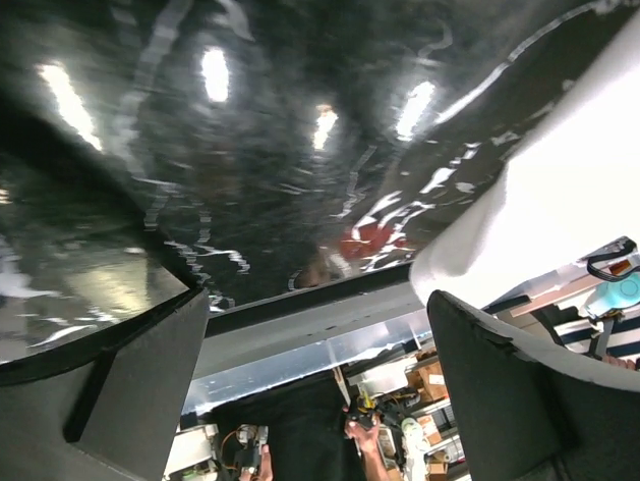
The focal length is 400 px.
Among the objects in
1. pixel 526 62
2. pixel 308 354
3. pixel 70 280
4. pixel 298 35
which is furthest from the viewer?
pixel 308 354

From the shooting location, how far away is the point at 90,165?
72 millimetres

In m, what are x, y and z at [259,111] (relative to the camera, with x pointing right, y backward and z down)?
(-0.011, -0.074, -0.024)

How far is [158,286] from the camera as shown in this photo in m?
0.134

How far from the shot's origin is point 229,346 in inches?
10.16

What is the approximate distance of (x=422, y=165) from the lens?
0.116 meters

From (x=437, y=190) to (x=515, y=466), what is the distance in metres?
0.084

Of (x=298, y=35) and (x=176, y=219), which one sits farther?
(x=176, y=219)

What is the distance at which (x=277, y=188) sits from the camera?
0.101 meters

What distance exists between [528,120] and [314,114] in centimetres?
6.9

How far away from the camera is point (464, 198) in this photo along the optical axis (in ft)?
0.502

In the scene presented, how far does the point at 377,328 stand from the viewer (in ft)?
1.363

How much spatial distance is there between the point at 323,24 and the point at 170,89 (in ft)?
0.085

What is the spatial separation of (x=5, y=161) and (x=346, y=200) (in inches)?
3.22

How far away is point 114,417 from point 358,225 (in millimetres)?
94

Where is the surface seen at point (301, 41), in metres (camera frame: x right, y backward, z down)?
(-0.003, -0.063, -0.031)

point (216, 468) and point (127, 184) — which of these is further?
point (216, 468)

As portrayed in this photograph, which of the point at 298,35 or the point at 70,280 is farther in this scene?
the point at 70,280

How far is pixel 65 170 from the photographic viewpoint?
7.1 cm

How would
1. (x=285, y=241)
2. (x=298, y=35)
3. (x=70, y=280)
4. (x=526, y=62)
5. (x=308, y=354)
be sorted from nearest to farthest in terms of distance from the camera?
(x=298, y=35)
(x=526, y=62)
(x=70, y=280)
(x=285, y=241)
(x=308, y=354)

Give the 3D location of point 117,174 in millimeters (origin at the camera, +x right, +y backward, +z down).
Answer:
(-39, -76, -13)

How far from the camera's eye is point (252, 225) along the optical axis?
116 mm

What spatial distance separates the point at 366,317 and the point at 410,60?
260mm
